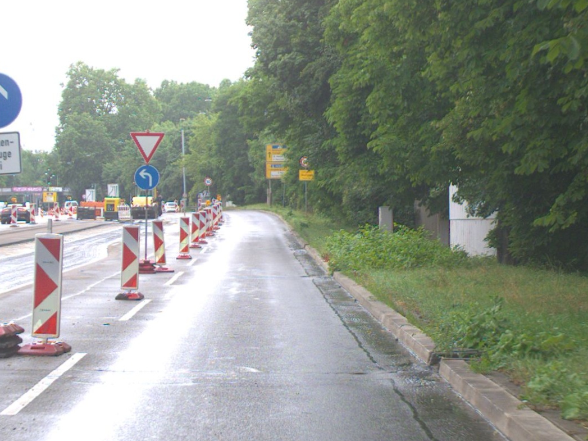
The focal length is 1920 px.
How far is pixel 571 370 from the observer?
14.2 metres

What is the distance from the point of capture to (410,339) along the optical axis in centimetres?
2337

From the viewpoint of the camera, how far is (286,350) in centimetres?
2137

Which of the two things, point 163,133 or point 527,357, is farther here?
point 163,133

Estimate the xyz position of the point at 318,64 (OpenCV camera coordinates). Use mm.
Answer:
(891, -5527, 68810)

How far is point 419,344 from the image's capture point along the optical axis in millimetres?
22400

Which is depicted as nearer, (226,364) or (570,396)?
(570,396)

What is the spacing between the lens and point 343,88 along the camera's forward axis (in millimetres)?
69679

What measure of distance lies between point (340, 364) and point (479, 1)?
31.8ft

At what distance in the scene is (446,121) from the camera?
44295 millimetres

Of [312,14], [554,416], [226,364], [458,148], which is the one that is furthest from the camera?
[312,14]

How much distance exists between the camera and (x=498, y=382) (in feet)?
53.3

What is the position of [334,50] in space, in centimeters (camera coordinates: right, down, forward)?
(147, -606, 6933)

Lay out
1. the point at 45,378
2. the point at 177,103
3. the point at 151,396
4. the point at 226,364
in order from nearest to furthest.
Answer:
the point at 151,396 < the point at 45,378 < the point at 226,364 < the point at 177,103

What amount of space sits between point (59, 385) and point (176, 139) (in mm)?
28679

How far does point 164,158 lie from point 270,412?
101ft

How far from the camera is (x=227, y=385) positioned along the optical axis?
1706 centimetres

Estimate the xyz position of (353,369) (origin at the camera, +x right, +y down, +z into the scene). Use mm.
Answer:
(583, 1452, 18824)

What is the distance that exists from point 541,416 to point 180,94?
32.6 m

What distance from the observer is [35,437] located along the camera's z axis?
13.1 m

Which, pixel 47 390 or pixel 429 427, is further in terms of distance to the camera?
pixel 47 390

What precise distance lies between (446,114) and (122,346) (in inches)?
940

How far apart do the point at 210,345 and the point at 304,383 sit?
485cm
